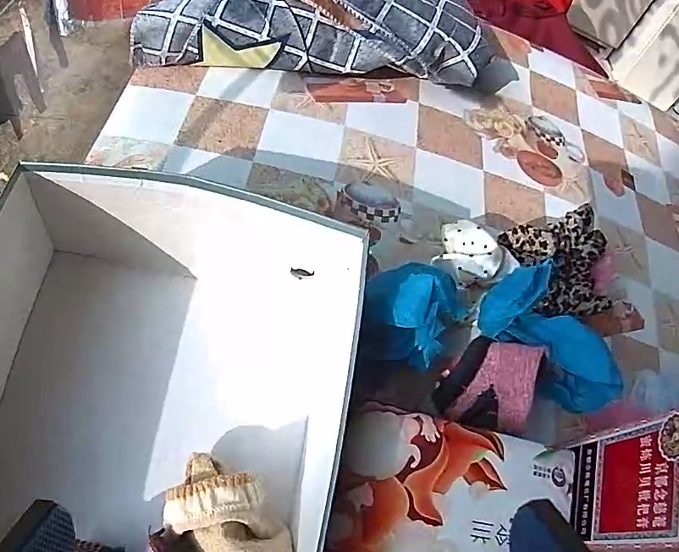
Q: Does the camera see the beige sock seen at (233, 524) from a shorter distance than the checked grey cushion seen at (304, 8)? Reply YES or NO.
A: YES
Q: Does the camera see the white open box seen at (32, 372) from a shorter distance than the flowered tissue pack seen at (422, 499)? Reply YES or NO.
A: NO
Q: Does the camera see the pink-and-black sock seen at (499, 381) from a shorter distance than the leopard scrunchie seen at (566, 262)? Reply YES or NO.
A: YES
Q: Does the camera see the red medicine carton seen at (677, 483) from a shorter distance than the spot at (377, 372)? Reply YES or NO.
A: YES
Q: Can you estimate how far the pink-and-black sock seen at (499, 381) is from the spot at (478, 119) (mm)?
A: 295 mm
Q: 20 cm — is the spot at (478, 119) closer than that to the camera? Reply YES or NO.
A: NO
